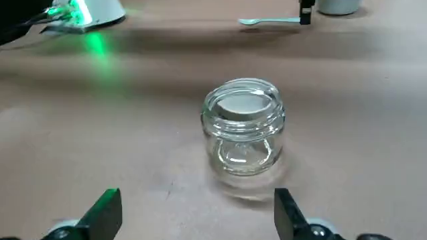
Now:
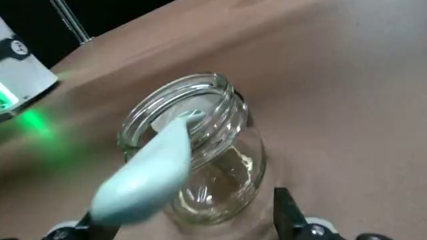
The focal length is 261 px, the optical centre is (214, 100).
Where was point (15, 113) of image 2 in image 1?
[84, 31]
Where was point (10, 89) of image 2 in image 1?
[89, 9]
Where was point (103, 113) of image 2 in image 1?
[169, 65]
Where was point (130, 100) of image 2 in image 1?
[193, 63]
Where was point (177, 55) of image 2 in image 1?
[236, 38]
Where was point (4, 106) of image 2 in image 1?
[78, 23]
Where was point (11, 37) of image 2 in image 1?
out of view
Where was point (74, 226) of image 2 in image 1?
on the gripper
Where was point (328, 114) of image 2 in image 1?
[337, 134]
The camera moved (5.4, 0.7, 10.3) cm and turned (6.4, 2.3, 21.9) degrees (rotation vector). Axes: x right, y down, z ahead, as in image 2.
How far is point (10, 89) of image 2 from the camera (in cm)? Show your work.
Same point in image 1: (89, 9)
Lens distortion: small
Without the rotation = (89, 9) rotated by (-6.4, -2.3, -21.9) degrees = (59, 93)
Parallax in x = 59 - 10 = 49 px
Pixels from centre = 59 - 214 = -155 px
Depth = (focal length × move right - pixels from centre × move ahead) / parallax = (261 × 5.4 - (-155) × 10.3) / 49 = (1409.4 - (-1596.5)) / 49 = 3005.9 / 49 = 61.3 cm
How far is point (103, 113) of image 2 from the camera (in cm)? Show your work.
Same point in image 1: (169, 65)
Lens distortion: small
Without the rotation = (169, 65) rotated by (-6.4, -2.3, -21.9) degrees = (154, 115)
Parallax in x = 154 - 103 = 51 px
Pixels from centre = 154 - 214 = -60 px
Depth = (focal length × move right - pixels from centre × move ahead) / parallax = (261 × 5.4 - (-60) × 10.3) / 51 = (1409.4 - (-618)) / 51 = 2027.4 / 51 = 39.8 cm
